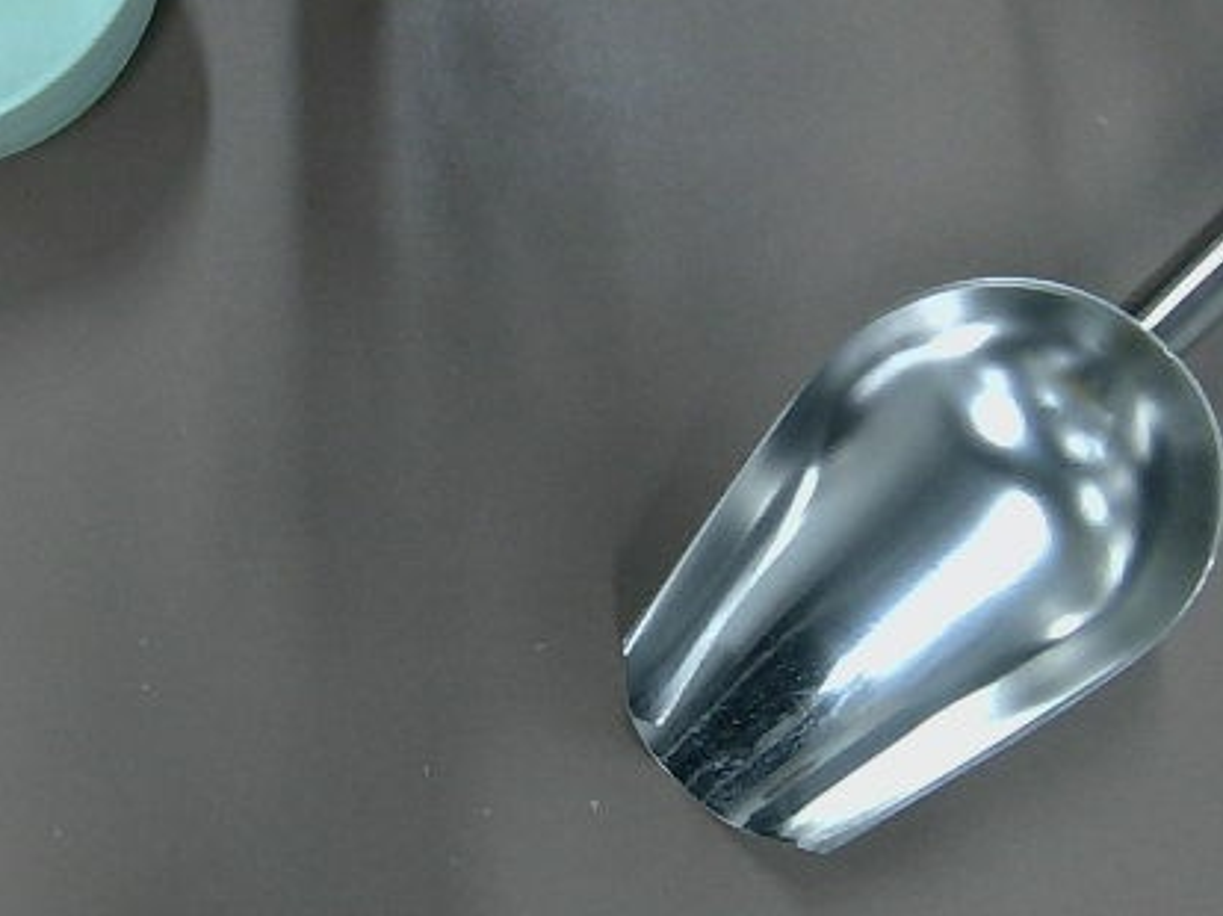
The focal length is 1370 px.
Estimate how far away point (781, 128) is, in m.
0.370
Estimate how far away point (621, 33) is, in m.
0.378
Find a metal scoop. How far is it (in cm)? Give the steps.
Position in the image: (937, 565)
Edges: (929, 293), (1156, 646)
Apparent size = √((1156 - 929)² + (646 - 293)²) = 420 px
Physical size ≈ 9.6 cm
Distance = focal length × physical size / apparent size = 1370 × 9.6 / 420 = 31.3 cm
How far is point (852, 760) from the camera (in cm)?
32.9
